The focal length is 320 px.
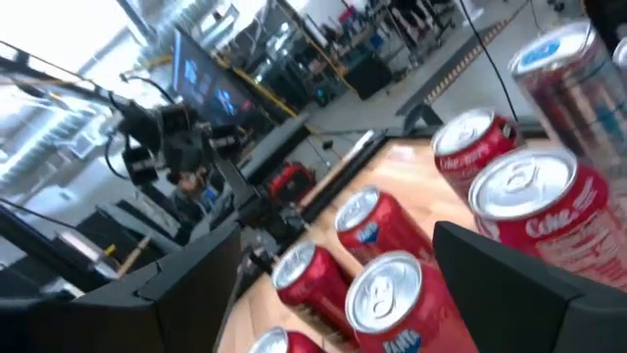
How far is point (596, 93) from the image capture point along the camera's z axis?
0.227 m

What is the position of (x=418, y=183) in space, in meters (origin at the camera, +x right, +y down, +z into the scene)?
(0.195, 0.011, 0.573)

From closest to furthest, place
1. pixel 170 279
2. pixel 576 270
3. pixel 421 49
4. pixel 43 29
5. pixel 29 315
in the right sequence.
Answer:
pixel 29 315, pixel 170 279, pixel 576 270, pixel 43 29, pixel 421 49

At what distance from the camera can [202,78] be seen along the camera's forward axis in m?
1.283

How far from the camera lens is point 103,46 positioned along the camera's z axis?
3.975m

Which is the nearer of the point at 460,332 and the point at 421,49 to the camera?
the point at 460,332

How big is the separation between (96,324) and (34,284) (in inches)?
142.14

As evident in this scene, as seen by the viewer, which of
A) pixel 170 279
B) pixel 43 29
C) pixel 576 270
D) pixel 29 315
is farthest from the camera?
pixel 43 29

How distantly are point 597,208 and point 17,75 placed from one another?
2416mm

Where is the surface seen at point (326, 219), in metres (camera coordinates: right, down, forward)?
(0.037, 0.097, 0.745)

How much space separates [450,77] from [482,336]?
143.93 inches

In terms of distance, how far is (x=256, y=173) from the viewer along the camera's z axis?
3.857ft

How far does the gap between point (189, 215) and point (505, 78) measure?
174.57 inches

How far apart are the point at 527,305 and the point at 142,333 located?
0.076m

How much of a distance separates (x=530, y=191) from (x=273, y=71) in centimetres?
536.0

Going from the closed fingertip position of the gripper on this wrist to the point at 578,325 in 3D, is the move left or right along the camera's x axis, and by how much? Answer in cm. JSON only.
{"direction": "right", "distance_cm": 3.6}

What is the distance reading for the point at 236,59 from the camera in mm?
4997

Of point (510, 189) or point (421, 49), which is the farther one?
point (421, 49)

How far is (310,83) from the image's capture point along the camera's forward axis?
17.525 feet

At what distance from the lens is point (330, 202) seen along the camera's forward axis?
0.805 meters

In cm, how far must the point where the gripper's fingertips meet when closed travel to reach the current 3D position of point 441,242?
3.2

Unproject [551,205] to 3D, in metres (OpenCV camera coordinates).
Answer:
(0.115, 0.013, 0.150)

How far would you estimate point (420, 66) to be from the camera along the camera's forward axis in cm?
443.3

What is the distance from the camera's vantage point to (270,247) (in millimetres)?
796

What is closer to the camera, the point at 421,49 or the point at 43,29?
the point at 43,29

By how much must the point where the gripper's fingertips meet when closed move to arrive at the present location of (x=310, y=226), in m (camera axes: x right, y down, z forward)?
(-0.012, 0.102, 0.670)

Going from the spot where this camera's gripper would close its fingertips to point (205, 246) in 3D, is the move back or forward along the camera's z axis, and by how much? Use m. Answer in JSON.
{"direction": "back", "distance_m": 0.024}
